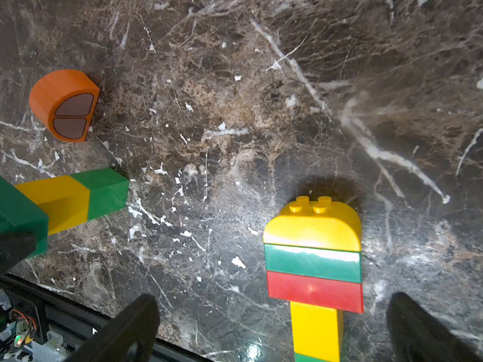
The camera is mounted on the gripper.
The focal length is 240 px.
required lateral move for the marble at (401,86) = right
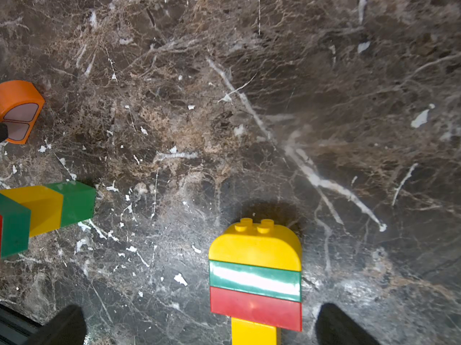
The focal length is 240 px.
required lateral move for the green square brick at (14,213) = left
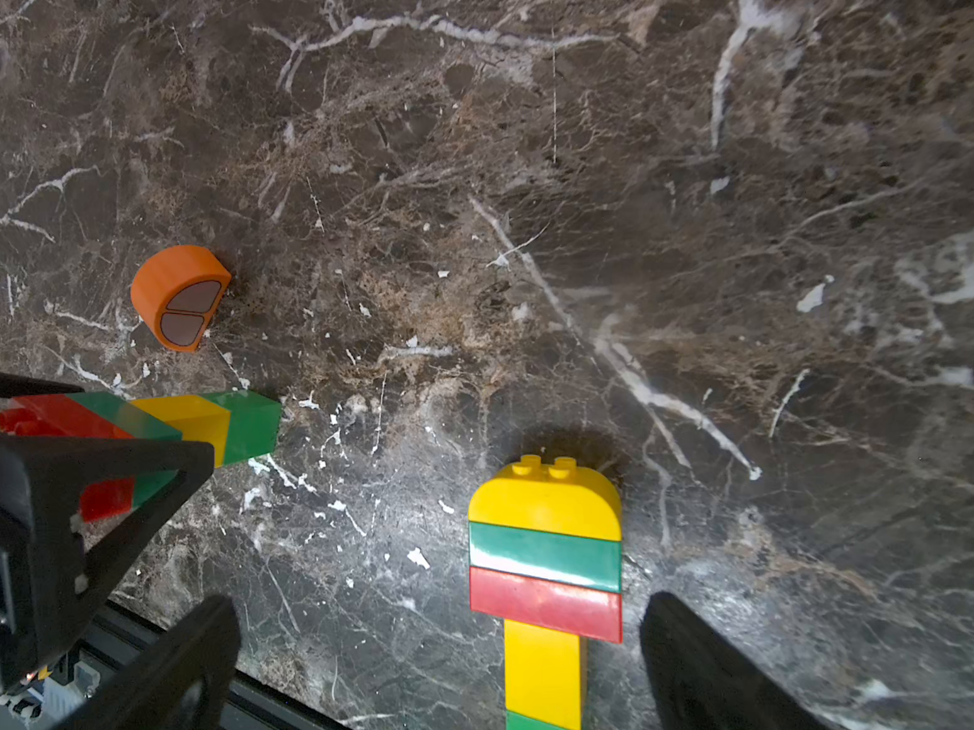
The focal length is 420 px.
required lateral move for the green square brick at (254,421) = left
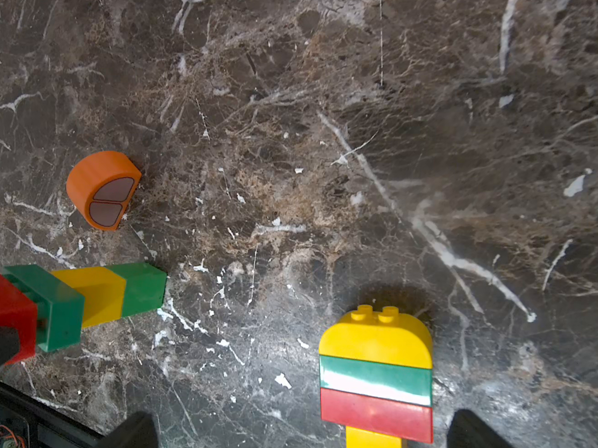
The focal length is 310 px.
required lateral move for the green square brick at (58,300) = left
